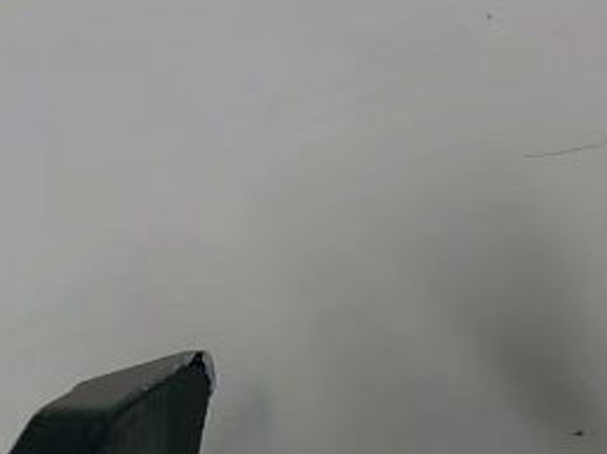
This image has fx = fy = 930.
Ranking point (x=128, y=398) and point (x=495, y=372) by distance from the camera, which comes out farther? point (x=495, y=372)
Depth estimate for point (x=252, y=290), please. 14.7 cm
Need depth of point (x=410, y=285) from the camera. 14.3 cm
